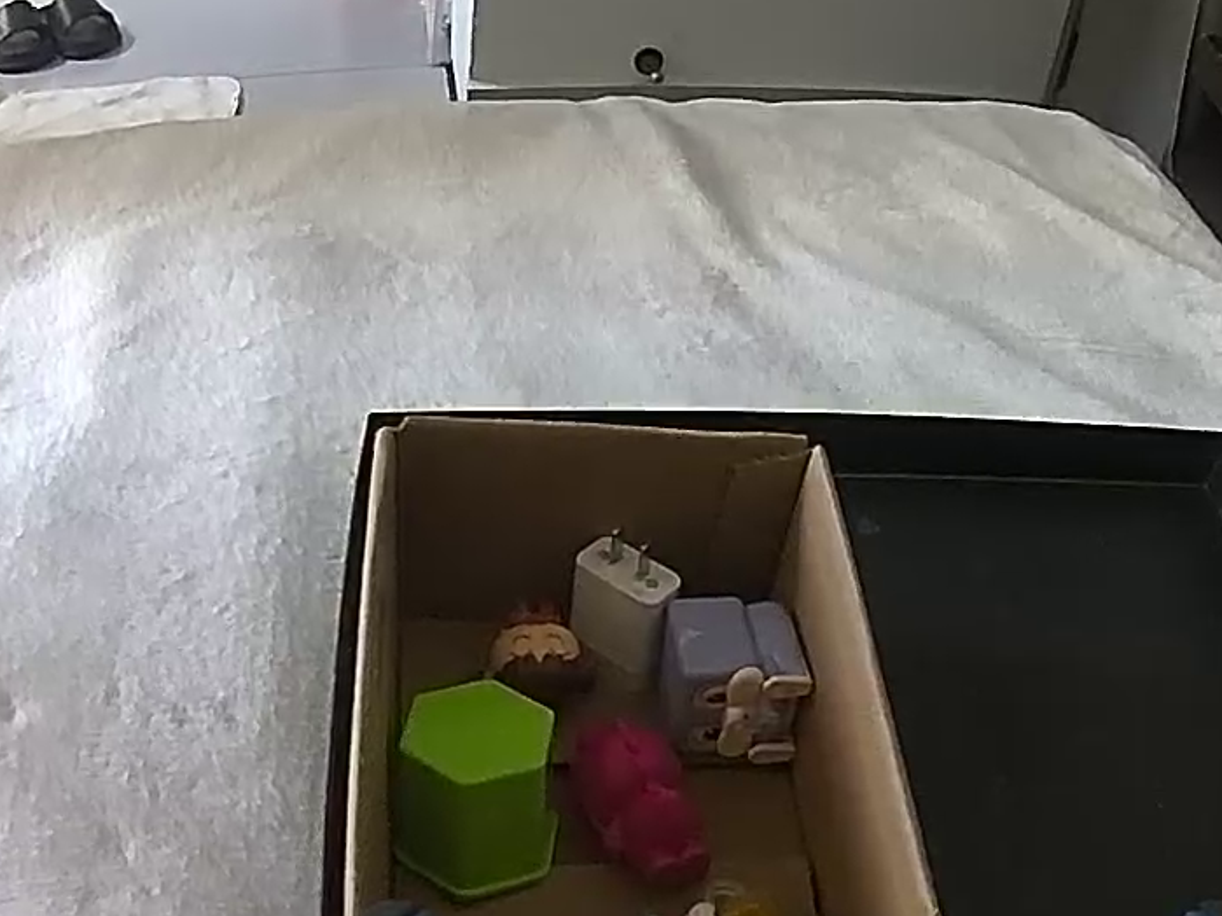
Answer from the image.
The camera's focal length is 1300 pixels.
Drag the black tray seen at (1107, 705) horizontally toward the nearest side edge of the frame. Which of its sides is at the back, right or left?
Left.

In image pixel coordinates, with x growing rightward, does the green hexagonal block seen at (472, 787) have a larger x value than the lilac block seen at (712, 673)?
No.

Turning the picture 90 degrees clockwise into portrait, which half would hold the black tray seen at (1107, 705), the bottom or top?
Bottom.

